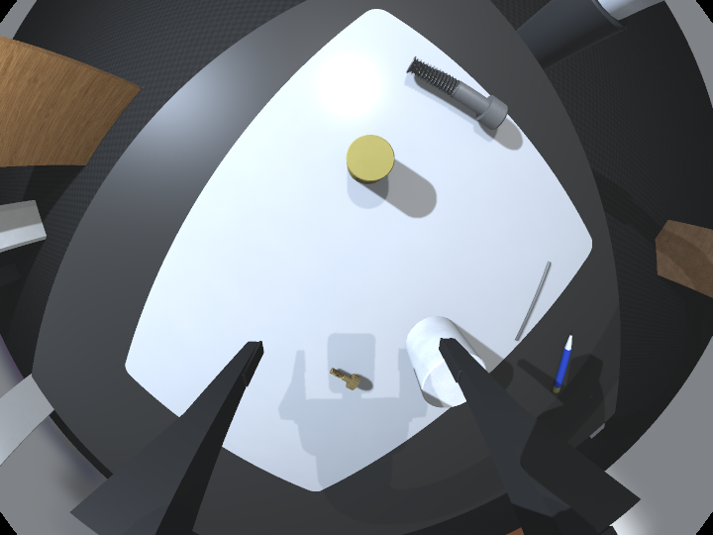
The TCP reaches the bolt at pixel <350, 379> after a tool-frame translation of zero centimetres to the left, ten centimetres down and nine centimetres forward.
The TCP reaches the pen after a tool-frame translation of twenty-four centimetres to the right, eleven centimetres down and nine centimetres forward.
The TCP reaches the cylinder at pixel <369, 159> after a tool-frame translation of one centimetre to the right, eight centimetres up and seven centimetres forward.
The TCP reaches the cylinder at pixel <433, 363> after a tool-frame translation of five centimetres to the right, five centimetres down and five centimetres forward.
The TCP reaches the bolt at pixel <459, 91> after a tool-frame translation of eight centimetres to the right, fourteen centimetres up and nine centimetres forward.
